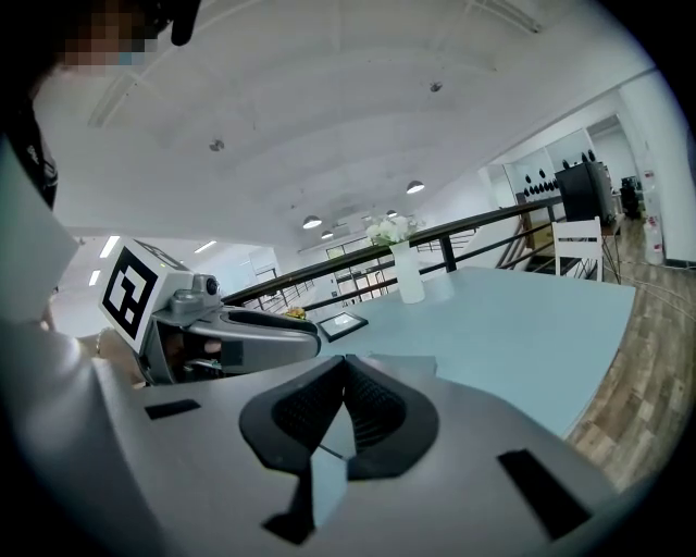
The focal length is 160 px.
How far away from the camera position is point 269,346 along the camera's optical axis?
111 mm

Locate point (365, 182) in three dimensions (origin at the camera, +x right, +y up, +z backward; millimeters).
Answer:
(500, 2826, -4585)

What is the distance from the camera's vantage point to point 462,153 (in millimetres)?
3039

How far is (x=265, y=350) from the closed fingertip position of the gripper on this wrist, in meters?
0.06

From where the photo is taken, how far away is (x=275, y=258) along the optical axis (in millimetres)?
5334

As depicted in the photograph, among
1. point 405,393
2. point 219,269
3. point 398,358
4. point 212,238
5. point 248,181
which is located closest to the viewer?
point 405,393

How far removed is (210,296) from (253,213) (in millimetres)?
4631

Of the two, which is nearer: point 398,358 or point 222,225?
point 398,358

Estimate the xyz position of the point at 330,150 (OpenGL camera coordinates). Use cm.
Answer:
(-45.1, 290.4, -327.9)

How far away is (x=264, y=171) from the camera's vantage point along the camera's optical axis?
3.19 metres

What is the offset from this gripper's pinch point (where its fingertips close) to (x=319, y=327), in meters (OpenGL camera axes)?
(-0.115, -0.160, -0.534)

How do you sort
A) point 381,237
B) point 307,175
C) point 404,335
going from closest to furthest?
point 404,335 < point 381,237 < point 307,175

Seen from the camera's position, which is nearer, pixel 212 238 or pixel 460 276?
pixel 460 276

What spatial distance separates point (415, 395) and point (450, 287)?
694mm

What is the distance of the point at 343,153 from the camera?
11.495 feet

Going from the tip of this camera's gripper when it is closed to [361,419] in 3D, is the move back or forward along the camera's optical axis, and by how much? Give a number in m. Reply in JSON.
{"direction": "back", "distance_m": 0.024}

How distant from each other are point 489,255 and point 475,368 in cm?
312.5

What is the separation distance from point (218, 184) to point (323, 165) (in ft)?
8.27

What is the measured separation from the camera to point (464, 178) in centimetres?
376.7

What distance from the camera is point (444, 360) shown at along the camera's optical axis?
27.6 centimetres

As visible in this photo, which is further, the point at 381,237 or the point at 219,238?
the point at 219,238

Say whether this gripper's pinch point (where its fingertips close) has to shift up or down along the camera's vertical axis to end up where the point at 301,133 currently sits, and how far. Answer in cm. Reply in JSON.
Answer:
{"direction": "up", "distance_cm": 278.1}

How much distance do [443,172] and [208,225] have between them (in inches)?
244.02

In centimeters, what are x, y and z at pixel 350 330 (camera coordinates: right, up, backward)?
(0.4, -18.8, -54.6)

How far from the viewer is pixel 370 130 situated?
9.468 feet

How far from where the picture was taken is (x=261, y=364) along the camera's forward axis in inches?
4.20

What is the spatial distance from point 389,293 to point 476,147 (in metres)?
4.31
